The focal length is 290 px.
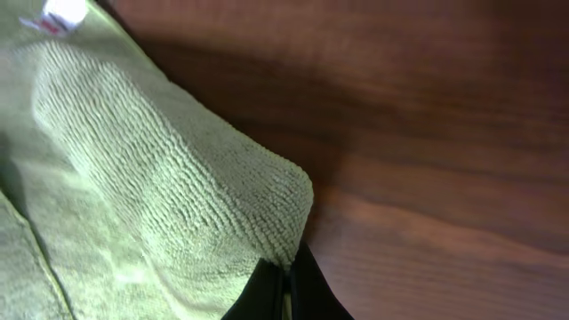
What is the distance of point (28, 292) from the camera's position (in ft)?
0.666

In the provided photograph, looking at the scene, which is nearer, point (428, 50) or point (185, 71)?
point (428, 50)

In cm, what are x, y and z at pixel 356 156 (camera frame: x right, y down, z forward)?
(4.4, -0.1, 17.0)

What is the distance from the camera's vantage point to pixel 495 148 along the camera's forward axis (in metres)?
0.158

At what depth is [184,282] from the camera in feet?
0.447

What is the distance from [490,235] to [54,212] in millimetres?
280

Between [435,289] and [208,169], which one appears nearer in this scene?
[208,169]

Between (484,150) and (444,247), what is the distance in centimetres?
5.9

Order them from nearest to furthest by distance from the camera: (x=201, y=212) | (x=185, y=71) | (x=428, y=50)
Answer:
(x=201, y=212) → (x=428, y=50) → (x=185, y=71)

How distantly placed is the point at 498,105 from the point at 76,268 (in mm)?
288

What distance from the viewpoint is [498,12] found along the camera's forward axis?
0.156m

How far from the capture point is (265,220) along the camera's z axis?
0.099 m

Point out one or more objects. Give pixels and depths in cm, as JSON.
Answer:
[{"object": "cloth", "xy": [151, 196], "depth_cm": 13.0}]

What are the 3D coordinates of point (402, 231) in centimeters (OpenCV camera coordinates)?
(7.0, 4.2, 16.7)

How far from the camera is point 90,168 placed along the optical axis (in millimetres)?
144

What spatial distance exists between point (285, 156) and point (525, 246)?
5.59 inches

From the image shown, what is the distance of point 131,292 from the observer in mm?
194

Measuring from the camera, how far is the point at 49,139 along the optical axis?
0.195 meters
